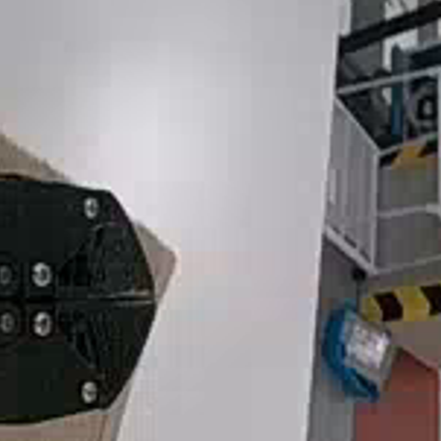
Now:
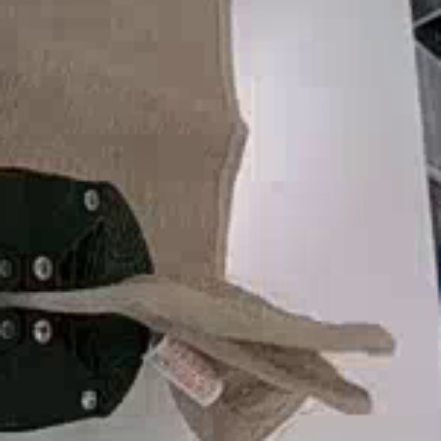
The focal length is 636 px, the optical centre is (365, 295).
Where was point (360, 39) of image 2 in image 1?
[267, 234]
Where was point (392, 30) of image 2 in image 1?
[303, 217]
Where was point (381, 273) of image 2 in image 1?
out of view
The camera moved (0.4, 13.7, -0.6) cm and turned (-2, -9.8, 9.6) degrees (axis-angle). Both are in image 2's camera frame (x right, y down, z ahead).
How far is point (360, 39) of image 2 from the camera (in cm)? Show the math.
In image 1: (267, 234)
Lens distortion: small
With the camera's turn undone = (267, 234) rotated by (2, 9.8, -9.6) degrees = (365, 221)
Shift in y = 221 - 39 = 182 px
Pixels from centre = 221 - 295 = -74 px
Depth = (focal length * move down - pixels from centre * move ahead) / shift = (636 * 13.7 - (-74) * (-0.6)) / 182 = (8713.2 - 44.4) / 182 = 8668.8 / 182 = 47.6 cm
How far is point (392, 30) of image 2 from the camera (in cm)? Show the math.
In image 1: (303, 217)
Lens distortion: small
With the camera's turn undone = (303, 217) rotated by (2, 9.8, -9.6) degrees = (397, 197)
Shift in y = 197 - 30 = 167 px
Pixels from centre = 197 - 295 = -98 px
Depth = (focal length * move down - pixels from centre * move ahead) / shift = (636 * 13.7 - (-98) * (-0.6)) / 167 = (8713.2 - 58.8) / 167 = 8654.4 / 167 = 51.8 cm
